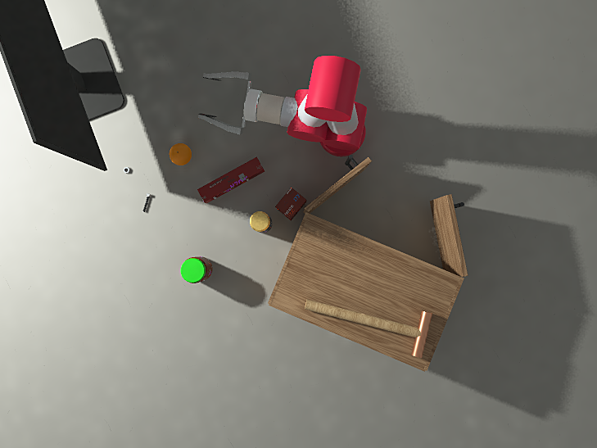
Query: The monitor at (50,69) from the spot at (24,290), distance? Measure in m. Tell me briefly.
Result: The distance is about 0.64 meters.
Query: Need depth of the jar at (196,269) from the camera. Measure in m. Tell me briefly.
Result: The jar at (196,269) sits about 1.35 meters away.
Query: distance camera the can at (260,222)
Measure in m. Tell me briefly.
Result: About 1.34 meters.
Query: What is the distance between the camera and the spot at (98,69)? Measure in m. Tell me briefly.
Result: 1.48 meters from the camera.
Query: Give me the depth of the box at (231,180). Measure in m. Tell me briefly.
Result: I'd estimate 1.44 meters.
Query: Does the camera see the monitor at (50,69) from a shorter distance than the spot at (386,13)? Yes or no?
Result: Yes
